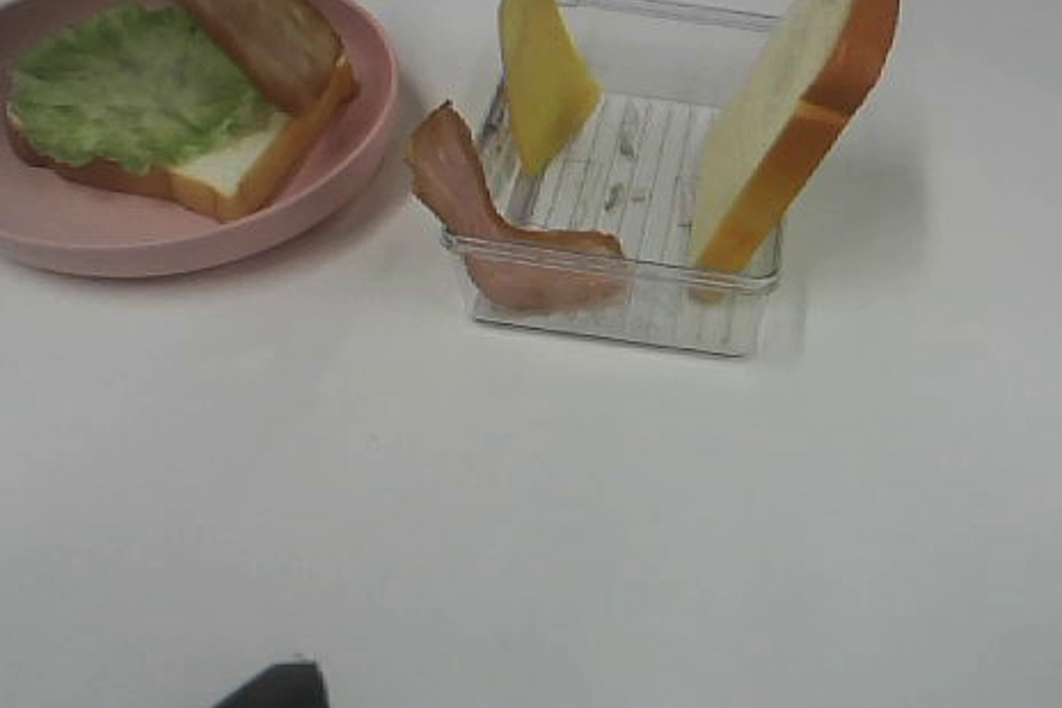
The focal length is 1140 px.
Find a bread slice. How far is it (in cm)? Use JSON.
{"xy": [820, 63], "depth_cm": 41.8}
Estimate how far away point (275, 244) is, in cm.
48.1
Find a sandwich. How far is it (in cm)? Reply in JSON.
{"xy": [195, 101], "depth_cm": 50.6}
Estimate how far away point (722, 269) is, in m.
0.475
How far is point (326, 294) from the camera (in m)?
0.479
